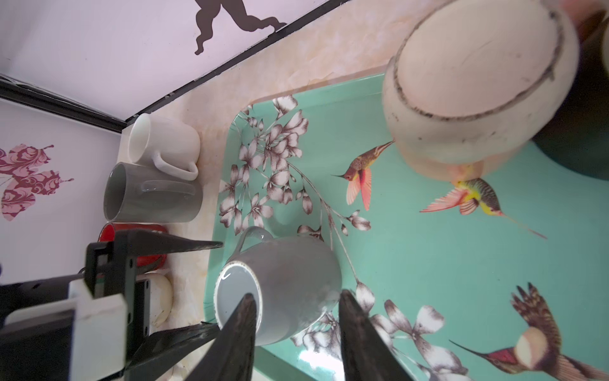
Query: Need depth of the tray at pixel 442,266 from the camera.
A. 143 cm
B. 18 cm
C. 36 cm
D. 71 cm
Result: B
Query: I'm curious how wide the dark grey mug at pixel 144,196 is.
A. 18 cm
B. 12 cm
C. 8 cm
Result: C
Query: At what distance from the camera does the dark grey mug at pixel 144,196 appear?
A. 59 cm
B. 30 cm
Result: B
